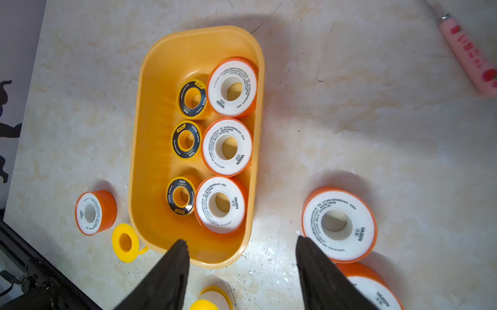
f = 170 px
Current distance from fingertips to the roll at pixel column 339, row 222? A rough figure will do. Answer: About 16 centimetres.
